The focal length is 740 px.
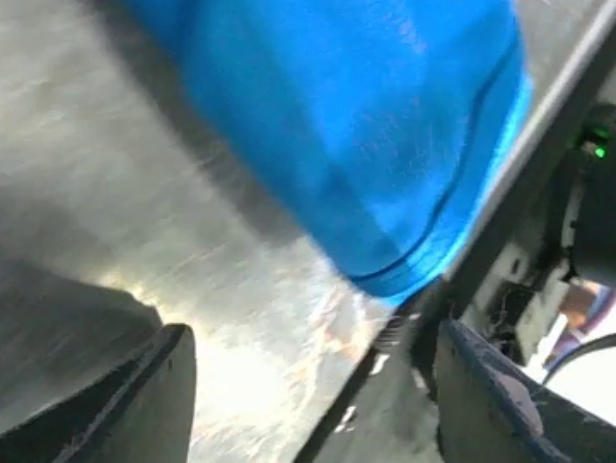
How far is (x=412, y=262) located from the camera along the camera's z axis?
173 mm

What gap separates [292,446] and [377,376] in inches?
1.42

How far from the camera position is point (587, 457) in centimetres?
8.2

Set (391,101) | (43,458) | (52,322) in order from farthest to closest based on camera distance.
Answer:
(391,101), (52,322), (43,458)

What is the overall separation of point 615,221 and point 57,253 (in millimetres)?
192

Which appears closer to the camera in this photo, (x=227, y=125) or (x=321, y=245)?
(x=227, y=125)

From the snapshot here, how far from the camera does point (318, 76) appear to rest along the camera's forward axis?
0.134m

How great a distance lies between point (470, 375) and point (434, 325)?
12.5cm

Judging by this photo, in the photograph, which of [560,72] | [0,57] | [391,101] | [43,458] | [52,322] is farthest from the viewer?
[560,72]

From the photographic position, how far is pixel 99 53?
0.402 feet

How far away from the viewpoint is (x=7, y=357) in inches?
4.95

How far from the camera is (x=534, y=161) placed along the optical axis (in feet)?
0.841

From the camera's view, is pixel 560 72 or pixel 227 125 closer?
pixel 227 125

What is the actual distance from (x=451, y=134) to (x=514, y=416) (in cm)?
9.0

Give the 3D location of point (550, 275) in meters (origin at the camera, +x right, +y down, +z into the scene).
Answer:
(0.091, 0.017, 0.275)

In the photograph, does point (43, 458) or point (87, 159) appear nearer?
point (43, 458)

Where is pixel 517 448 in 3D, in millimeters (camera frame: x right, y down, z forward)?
(24, 25, 85)

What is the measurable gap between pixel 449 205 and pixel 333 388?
2.54 inches

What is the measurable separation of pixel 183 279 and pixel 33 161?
0.043m

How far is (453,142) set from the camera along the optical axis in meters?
0.173

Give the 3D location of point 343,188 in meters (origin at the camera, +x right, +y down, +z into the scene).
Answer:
(0.007, -0.009, 0.150)

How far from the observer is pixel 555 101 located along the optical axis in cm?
26.2

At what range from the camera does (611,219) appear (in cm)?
25.0
